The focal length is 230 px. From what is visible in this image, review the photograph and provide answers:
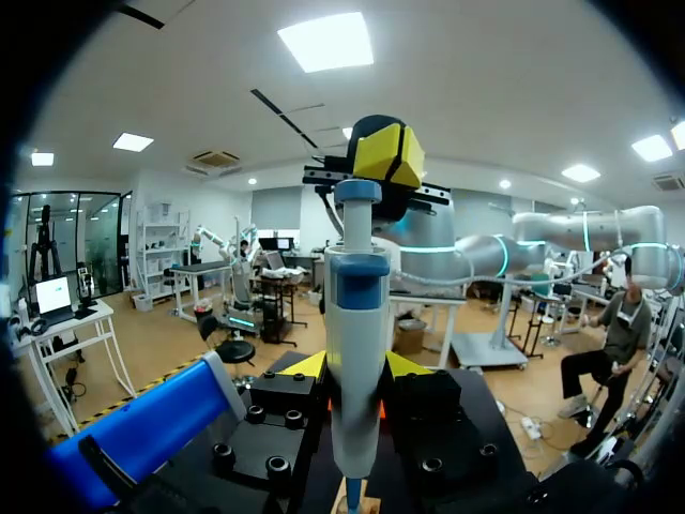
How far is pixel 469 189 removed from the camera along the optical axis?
184.46 inches

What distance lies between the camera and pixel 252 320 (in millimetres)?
2411

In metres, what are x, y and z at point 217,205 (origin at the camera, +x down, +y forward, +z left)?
(-1.563, 4.753, 3.356)

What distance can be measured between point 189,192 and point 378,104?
4.281m

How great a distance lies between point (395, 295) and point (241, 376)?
4.789 feet

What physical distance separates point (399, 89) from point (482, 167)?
7.710 feet

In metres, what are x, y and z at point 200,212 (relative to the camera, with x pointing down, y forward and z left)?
(-1.271, 4.230, 3.487)

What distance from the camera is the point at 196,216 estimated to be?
4.116 meters

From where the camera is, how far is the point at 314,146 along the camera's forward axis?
312.1 cm

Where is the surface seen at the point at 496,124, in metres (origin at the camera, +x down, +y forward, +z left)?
(-1.682, 1.877, -1.668)

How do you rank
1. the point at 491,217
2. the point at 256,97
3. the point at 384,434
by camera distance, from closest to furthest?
the point at 384,434 < the point at 256,97 < the point at 491,217

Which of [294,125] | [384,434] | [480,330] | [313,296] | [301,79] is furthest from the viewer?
[313,296]

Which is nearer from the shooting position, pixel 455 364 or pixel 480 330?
pixel 455 364

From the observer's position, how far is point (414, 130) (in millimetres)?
2477

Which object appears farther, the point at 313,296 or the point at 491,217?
the point at 491,217

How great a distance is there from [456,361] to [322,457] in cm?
217.7

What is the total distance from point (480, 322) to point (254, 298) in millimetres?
3426

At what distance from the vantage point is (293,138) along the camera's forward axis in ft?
9.267

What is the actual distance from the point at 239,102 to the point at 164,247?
3.185m

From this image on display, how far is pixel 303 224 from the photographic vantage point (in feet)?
18.349

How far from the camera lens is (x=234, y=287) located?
2619 mm

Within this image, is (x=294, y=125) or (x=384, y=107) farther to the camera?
(x=294, y=125)

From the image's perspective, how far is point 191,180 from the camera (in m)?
3.794
